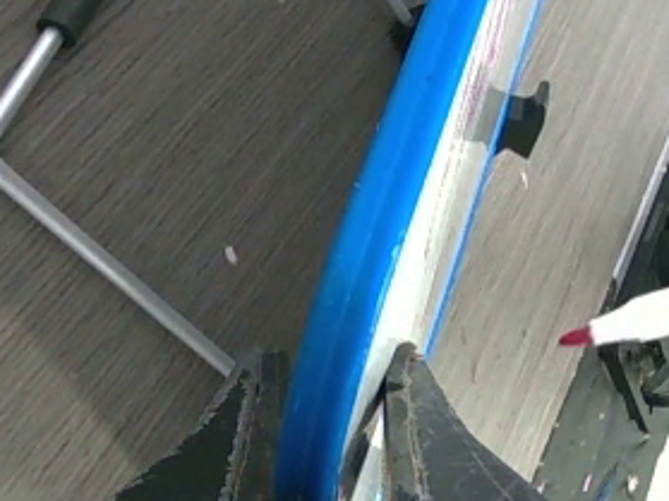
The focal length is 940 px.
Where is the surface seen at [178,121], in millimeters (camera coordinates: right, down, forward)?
(-42, -35, 254)

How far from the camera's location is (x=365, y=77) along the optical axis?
1.052 feet

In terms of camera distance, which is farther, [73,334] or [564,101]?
[564,101]

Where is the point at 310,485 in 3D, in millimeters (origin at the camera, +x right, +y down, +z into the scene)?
(-3, 27, 109)

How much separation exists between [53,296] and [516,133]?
19.6cm

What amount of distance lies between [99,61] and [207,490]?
0.552 feet

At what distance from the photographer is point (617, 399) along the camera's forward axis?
0.478 meters

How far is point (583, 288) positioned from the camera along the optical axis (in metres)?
0.460

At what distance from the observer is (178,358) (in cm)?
25.0

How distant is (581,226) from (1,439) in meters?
0.323

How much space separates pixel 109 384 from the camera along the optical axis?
0.232 m

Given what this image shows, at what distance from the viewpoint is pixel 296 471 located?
10.9 centimetres

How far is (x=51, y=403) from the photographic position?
21.9cm

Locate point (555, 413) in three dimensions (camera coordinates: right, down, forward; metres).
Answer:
(0.101, 0.074, 0.427)

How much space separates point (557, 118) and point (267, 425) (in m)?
0.362

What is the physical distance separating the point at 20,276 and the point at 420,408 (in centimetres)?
13.1

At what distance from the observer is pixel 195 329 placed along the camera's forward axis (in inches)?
10.03

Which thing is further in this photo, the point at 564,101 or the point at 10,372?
the point at 564,101

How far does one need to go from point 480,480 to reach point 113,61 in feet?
0.581

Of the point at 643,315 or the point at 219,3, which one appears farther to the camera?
the point at 219,3

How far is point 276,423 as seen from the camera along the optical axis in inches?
4.37

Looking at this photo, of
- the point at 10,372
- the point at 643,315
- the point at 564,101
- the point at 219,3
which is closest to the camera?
the point at 643,315

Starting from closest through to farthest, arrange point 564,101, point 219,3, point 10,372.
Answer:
1. point 10,372
2. point 219,3
3. point 564,101
